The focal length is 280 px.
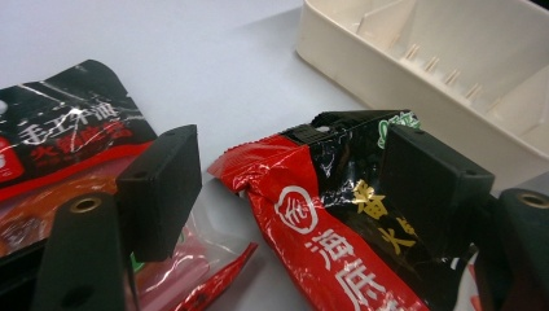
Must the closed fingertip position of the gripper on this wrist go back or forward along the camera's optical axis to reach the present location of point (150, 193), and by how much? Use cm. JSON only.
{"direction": "back", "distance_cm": 3.5}

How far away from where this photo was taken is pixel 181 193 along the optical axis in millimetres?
90

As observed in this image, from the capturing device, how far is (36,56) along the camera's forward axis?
18.6cm

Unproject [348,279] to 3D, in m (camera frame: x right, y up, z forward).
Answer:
(0.032, -0.054, 0.122)

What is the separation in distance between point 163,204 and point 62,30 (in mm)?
211

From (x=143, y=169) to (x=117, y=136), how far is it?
95 mm

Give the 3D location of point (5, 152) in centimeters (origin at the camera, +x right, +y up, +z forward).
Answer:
(-12.8, 0.2, 13.3)

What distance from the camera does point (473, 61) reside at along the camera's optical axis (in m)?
0.279

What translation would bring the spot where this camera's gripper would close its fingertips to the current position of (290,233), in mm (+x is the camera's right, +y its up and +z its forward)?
(3, -41, 23)

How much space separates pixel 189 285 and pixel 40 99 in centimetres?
12.6

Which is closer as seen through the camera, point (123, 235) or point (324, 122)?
point (123, 235)

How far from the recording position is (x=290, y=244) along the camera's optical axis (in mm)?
126

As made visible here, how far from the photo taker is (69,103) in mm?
152

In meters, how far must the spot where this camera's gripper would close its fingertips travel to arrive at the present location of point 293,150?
0.044

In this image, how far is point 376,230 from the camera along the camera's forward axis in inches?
5.89

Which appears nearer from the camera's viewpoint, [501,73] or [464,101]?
[501,73]

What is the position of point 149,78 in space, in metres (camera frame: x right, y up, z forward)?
(-0.090, 0.056, 0.201)

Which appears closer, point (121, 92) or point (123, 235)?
point (123, 235)

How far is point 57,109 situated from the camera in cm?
14.9

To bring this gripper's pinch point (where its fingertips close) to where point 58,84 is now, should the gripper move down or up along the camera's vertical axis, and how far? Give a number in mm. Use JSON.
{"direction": "up", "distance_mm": 34}

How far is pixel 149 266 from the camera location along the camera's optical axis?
0.371 ft

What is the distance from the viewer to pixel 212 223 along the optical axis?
0.149 metres

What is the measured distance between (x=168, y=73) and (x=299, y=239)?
15.6cm

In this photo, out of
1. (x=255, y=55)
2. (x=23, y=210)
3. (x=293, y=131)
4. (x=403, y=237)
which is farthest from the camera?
(x=255, y=55)

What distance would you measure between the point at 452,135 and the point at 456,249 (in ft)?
0.497

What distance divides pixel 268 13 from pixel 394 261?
0.909 feet

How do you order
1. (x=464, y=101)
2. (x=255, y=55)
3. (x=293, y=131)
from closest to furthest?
(x=293, y=131), (x=255, y=55), (x=464, y=101)
